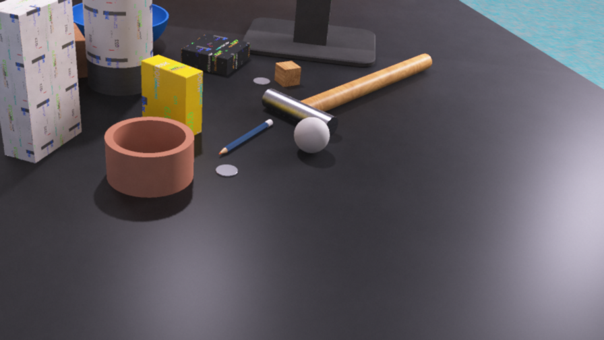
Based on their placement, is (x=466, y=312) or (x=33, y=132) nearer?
(x=466, y=312)

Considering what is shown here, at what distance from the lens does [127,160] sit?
69.8cm

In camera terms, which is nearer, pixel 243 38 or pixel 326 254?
pixel 326 254

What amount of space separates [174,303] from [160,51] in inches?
23.26

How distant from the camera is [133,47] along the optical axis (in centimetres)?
90.0

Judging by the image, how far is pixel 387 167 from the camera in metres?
0.821

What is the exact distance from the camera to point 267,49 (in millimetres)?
1103

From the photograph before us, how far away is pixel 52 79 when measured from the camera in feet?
2.455

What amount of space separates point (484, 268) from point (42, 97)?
0.491m

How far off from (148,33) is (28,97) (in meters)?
0.238

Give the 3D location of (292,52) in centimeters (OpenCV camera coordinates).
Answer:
(-1.5, -18.8, 110.2)

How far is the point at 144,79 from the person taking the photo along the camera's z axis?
83.4 centimetres

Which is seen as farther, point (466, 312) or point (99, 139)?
point (99, 139)

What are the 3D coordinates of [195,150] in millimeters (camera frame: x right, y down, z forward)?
(-125, -23, 814)

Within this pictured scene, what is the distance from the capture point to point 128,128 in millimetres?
757

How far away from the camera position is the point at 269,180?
0.771 m

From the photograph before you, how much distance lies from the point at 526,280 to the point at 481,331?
96 mm
